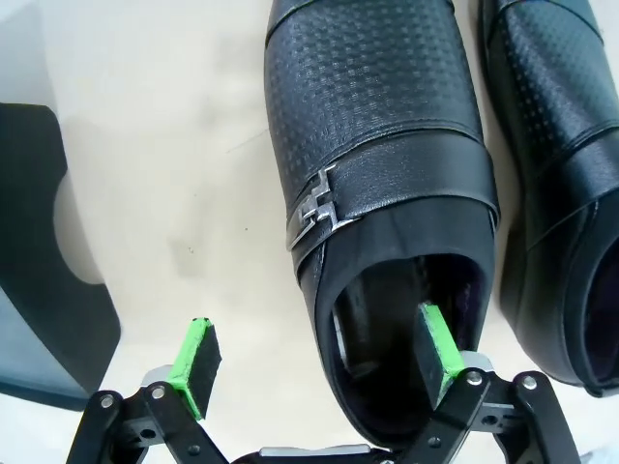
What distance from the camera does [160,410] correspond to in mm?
82

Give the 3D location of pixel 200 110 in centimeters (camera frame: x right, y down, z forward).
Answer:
(-5.9, -7.1, 17.4)

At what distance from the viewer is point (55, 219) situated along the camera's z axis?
193 mm

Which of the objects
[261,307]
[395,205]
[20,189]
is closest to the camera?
[395,205]

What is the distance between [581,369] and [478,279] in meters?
0.09

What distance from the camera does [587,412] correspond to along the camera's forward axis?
0.908ft

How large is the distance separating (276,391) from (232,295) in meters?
0.09

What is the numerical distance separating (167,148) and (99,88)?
0.06m

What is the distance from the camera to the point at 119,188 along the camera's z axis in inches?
7.41

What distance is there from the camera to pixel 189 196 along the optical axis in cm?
19.1

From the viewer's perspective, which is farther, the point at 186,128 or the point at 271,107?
the point at 186,128

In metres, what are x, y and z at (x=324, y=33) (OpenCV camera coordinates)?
(0.006, -0.085, 0.124)

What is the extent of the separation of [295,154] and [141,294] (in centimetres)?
15.1

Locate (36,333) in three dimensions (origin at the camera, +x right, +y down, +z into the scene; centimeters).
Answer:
(-14.5, 4.8, 14.1)

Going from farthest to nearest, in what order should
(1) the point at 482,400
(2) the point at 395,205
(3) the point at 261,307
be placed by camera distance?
(3) the point at 261,307 → (2) the point at 395,205 → (1) the point at 482,400

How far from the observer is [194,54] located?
0.531ft

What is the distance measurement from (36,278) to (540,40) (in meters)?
0.28

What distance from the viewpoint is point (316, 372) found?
23.7 centimetres

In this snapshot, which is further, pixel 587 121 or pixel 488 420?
pixel 587 121

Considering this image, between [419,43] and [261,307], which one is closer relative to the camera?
[419,43]

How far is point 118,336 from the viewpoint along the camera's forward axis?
0.22 meters

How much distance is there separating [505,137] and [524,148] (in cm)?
3.4

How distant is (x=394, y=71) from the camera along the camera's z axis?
115mm
